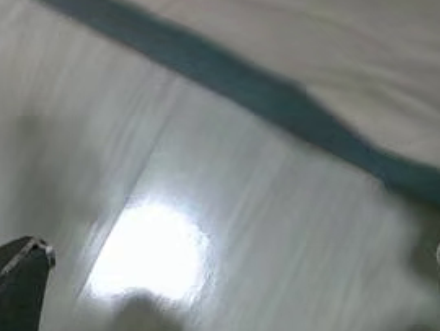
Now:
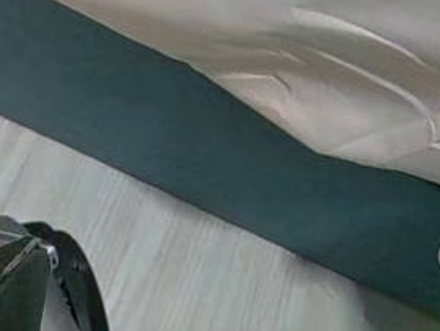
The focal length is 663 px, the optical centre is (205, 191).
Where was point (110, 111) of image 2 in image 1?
[233, 72]
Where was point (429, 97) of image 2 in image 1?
out of view
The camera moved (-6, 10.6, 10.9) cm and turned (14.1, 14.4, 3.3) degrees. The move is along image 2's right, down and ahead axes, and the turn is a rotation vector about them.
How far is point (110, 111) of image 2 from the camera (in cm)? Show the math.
In image 1: (233, 72)
Lens distortion: small
Corrected for the turn = (233, 72) rotated by (-14.1, -14.4, -3.3) degrees = (62, 240)
Disparity in y = 240 − 111 = 129 px
Pixels from centre = 240 − 191 = 49 px
Depth = (focal length × move down − pixels from centre × move ahead) ÷ disparity = (663 × 10.6 − 49 × 10.9) ÷ 129 = (7027.8 − 534.1) ÷ 129 = 6493.7 ÷ 129 = 50.3 cm
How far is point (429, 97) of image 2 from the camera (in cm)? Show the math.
In image 1: out of view, so can't triangulate
Depth ≈ 33.0 cm
